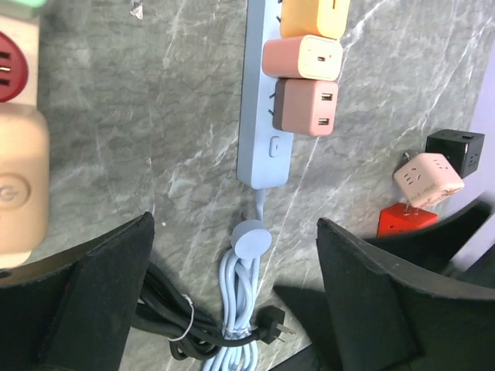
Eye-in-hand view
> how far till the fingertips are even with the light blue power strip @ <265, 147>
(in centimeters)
11.0cm.
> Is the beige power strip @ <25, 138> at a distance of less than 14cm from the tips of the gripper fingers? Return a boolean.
True
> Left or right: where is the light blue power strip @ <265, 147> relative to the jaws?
Right.
